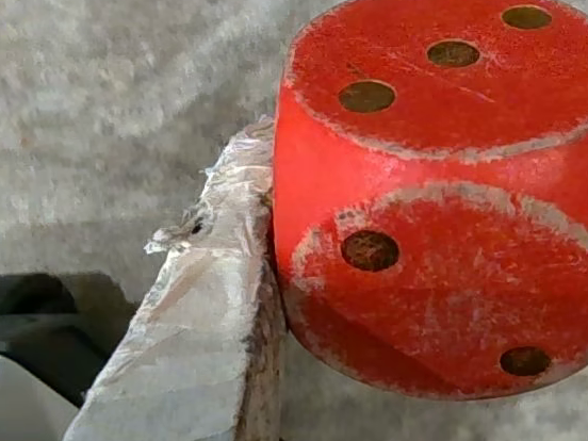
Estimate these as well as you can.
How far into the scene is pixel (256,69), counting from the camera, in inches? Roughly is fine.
Around 23 in.
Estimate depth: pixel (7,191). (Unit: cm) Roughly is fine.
Around 65 cm.
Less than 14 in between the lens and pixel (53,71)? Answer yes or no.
No.
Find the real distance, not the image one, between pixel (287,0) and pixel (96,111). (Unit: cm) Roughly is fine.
Around 20 cm.
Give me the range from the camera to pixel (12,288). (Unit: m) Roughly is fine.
Around 0.57 m.
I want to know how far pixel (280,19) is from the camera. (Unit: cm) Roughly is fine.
Around 59 cm.
